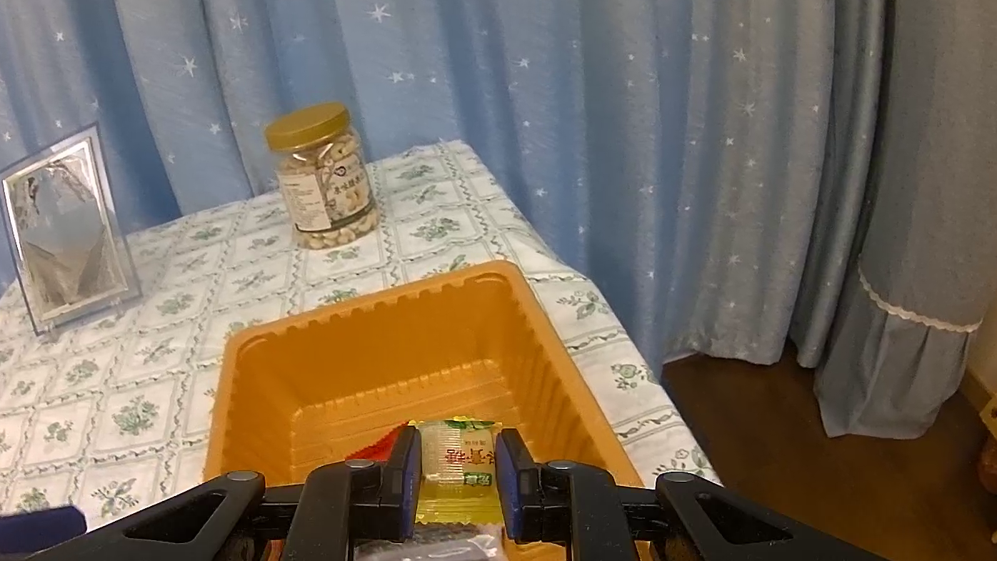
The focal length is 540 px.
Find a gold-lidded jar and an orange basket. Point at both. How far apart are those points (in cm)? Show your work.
Gold-lidded jar: pixel (318, 152), depth: about 52.3 cm
Orange basket: pixel (314, 387), depth: about 38.0 cm
Difference in the image plane: about 22.3 cm
Depth difference = 52.3 - 38.0 = 14.3 cm
Total distance = sqrt(difference in the image plane^2 + depth difference^2) = sqrt(22.3^2 + 14.3^2) = 26.5 cm
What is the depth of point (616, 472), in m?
0.226
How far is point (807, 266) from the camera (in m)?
1.116
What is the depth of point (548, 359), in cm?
29.6
